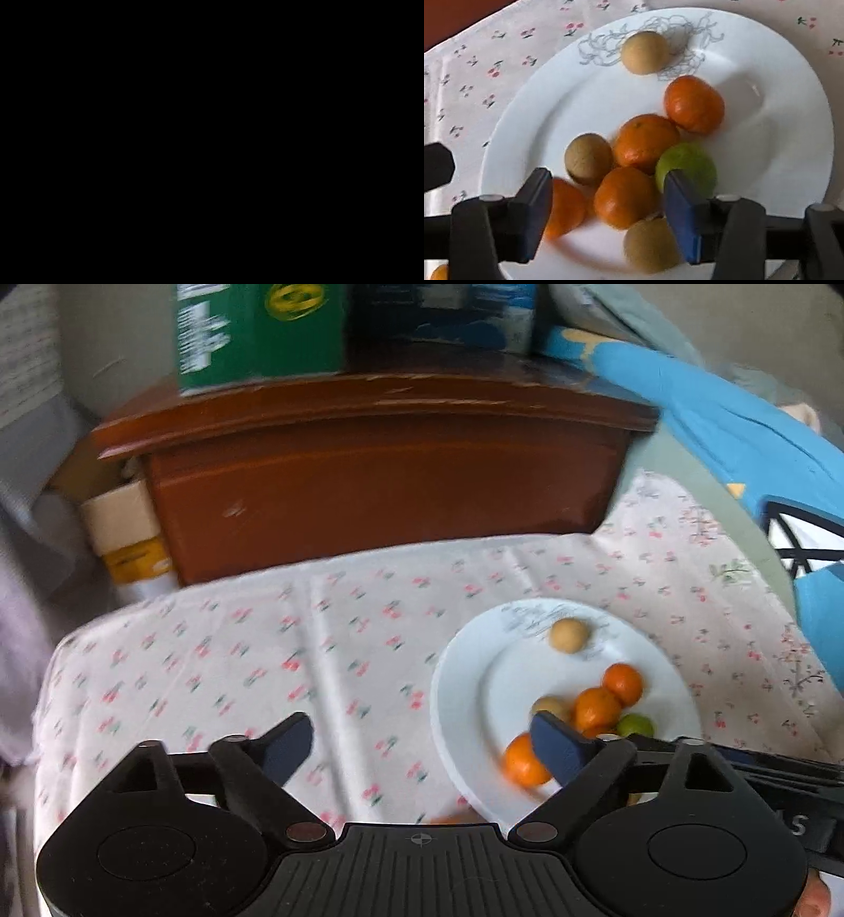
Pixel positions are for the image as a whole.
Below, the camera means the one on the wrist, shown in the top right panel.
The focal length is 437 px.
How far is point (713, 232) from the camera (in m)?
0.09
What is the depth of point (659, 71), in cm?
27.6
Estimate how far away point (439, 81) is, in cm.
37.2
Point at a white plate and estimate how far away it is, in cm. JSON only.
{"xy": [786, 93], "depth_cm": 22.3}
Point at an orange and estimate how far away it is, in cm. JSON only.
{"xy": [625, 199], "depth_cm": 20.0}
